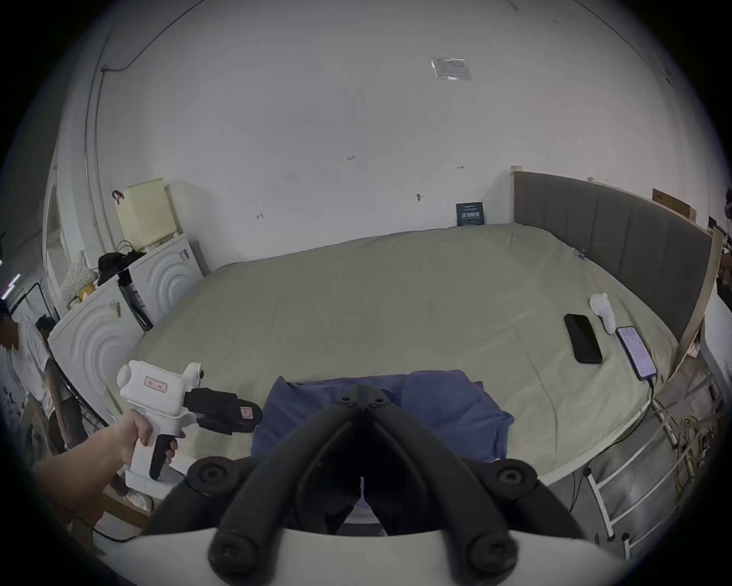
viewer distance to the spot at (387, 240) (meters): 1.085
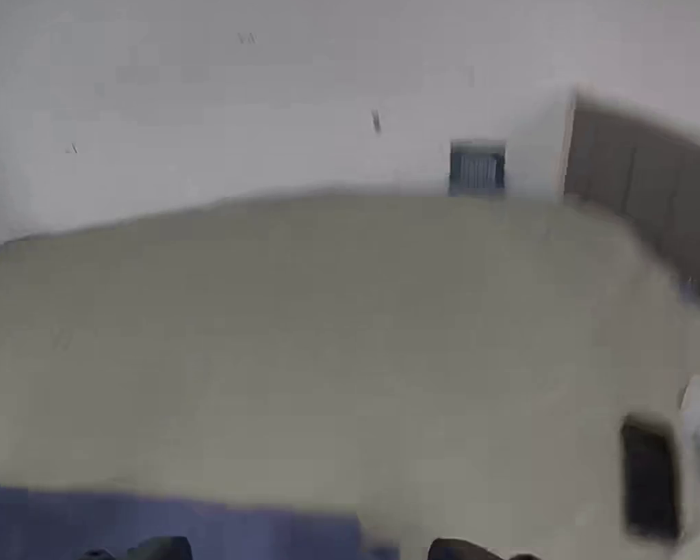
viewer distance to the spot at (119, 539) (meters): 0.251
